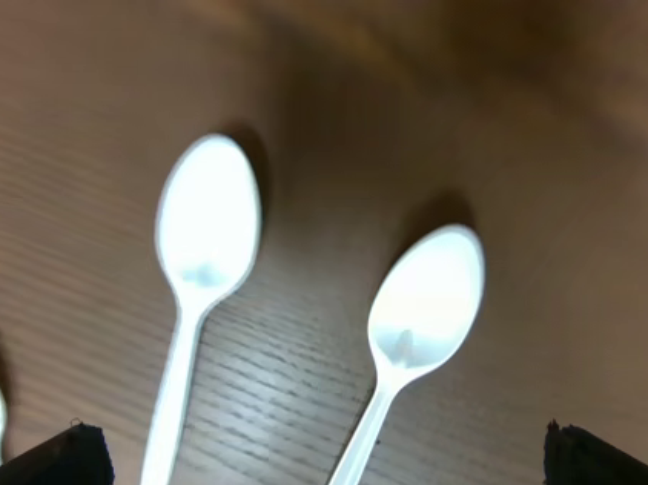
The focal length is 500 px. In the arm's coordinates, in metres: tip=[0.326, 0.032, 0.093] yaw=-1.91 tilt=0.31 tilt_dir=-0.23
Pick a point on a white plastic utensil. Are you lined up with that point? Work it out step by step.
White plastic utensil: pixel (429, 298)
Spot straight below the gripper: (328, 323)
Offset right in the picture ~ 0.037 m
Offset up in the picture ~ 0.013 m
Picture right, in the arm's axes = (cos(yaw), sin(yaw)) = (cos(-1.91), sin(-1.91)) = (-0.333, -0.943)
Picture up, in the arm's axes = (-sin(yaw), cos(yaw)) = (0.943, -0.333)
Move = offset right * picture right + offset up * picture up = 0.037 * (-0.333, -0.943) + 0.013 * (0.943, -0.333) = (0.000, -0.039) m
Goal = tip + move = (0.326, 0.032) + (0.000, -0.039) = (0.326, -0.007) m
Length of the move = sqrt(0.000**2 + (-0.039)**2) = 0.039 m
Lined up (within 0.02 m)? 0.039 >= 0.02, so no
